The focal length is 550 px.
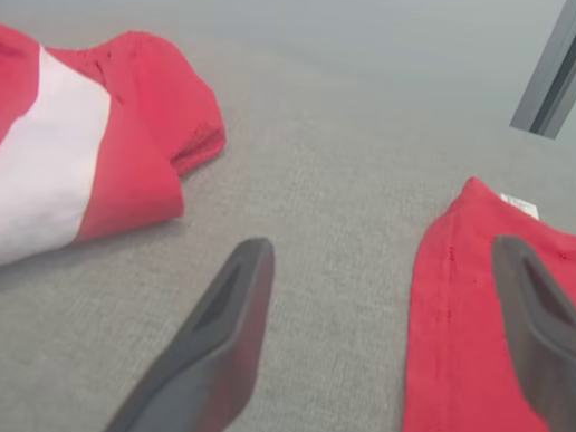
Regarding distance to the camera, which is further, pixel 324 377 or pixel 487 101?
pixel 487 101

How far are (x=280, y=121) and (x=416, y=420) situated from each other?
211 millimetres

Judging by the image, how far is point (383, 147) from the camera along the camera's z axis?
343 millimetres

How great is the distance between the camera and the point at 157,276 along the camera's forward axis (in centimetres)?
23.0

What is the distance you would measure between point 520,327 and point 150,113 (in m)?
0.239

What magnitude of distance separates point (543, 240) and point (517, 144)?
0.490ft

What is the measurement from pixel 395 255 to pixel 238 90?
17.5 cm

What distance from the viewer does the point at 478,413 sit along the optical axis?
0.637 feet

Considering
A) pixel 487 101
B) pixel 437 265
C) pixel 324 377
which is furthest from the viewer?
pixel 487 101

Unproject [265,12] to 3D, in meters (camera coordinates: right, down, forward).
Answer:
(-0.028, -0.263, 0.726)

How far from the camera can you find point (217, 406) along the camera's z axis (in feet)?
0.260

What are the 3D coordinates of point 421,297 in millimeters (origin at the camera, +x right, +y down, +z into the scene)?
(59, 36, 237)

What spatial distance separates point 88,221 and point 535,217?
0.766 feet

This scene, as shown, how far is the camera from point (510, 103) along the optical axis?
2.281 feet

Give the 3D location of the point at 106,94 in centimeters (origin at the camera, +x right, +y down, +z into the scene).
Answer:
(-8.8, -6.1, 29.2)

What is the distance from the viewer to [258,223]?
0.262 meters

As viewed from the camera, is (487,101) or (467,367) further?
(487,101)

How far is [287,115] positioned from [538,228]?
0.558 ft

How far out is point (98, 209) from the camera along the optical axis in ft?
0.738

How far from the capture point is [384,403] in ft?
0.649

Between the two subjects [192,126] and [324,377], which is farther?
[192,126]

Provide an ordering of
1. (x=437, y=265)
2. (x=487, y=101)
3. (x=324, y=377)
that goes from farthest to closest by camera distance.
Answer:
(x=487, y=101)
(x=437, y=265)
(x=324, y=377)

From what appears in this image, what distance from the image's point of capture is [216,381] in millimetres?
79
